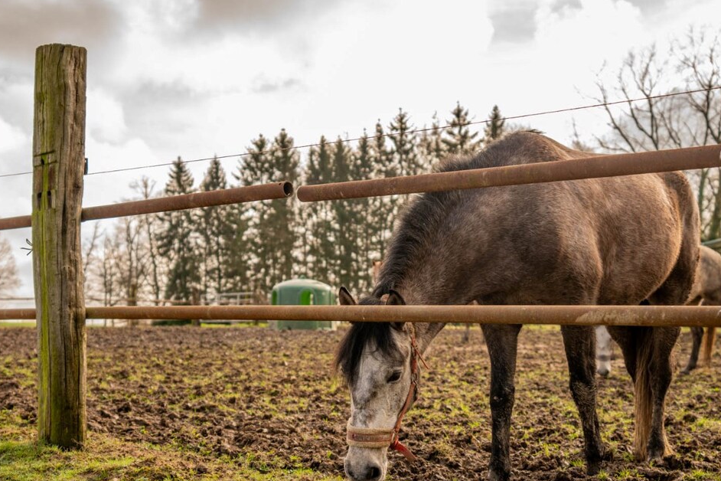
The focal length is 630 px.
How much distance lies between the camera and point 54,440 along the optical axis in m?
4.01

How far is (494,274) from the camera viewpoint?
3936 millimetres

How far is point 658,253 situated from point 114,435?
4.37 m

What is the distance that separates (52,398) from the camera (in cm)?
401

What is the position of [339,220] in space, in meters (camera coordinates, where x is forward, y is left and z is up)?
(36.04, 1.21, 1.09)

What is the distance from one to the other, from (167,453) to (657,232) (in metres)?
3.92

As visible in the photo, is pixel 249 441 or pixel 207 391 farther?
pixel 207 391

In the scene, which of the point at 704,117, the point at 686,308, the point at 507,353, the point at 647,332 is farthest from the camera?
the point at 704,117

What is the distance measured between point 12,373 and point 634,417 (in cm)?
716

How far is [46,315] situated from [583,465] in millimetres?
3662

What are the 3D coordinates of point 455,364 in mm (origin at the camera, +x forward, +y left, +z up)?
(10034, -1514, -1986)

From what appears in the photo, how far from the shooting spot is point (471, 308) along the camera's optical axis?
2.87 m

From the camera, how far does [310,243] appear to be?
3668cm

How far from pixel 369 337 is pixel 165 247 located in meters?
38.6

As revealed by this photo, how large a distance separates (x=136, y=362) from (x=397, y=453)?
20.9 ft

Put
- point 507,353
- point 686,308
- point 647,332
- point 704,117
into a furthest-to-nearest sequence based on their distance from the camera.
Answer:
point 704,117 → point 647,332 → point 507,353 → point 686,308

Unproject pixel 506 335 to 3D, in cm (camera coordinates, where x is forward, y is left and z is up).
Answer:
(393, -90, -59)

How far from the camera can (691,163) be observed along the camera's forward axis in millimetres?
2562

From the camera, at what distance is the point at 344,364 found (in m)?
3.40

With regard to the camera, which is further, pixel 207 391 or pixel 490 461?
pixel 207 391

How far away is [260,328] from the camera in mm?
22683

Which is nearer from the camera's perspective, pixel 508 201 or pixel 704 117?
pixel 508 201

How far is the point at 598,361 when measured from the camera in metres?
9.42
